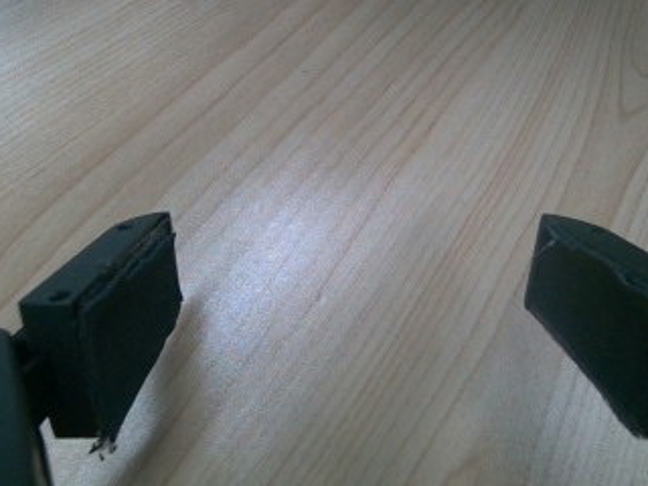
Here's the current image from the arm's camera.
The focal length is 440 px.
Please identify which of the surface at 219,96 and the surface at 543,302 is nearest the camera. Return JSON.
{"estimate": "surface at 543,302"}
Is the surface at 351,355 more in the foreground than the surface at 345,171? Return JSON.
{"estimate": true}
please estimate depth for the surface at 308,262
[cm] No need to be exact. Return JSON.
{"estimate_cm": 12}
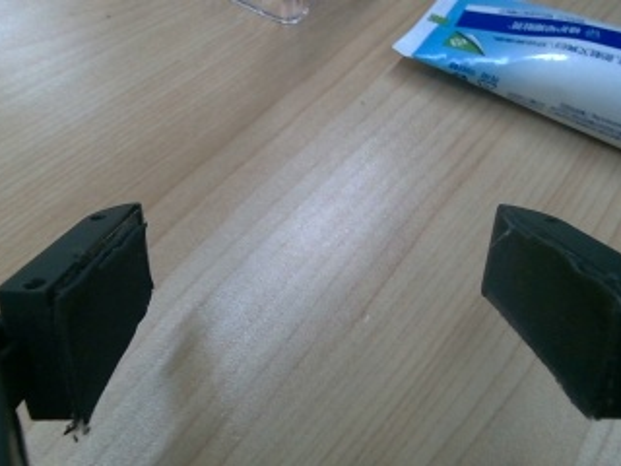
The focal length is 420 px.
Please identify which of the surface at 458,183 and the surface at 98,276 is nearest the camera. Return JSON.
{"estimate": "surface at 98,276"}
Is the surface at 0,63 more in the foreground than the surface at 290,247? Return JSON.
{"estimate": false}
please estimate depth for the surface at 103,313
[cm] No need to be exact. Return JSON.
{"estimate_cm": 8}
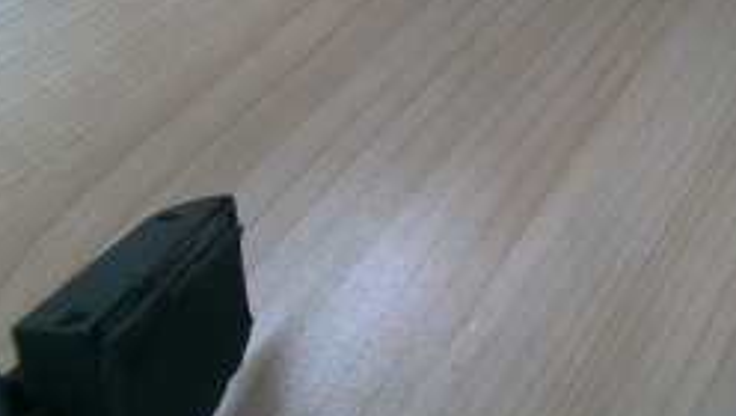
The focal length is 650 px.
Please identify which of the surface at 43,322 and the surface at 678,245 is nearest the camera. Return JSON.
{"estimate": "surface at 43,322"}
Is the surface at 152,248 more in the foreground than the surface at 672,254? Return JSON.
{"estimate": true}
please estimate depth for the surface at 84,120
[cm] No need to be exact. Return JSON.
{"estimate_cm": 15}
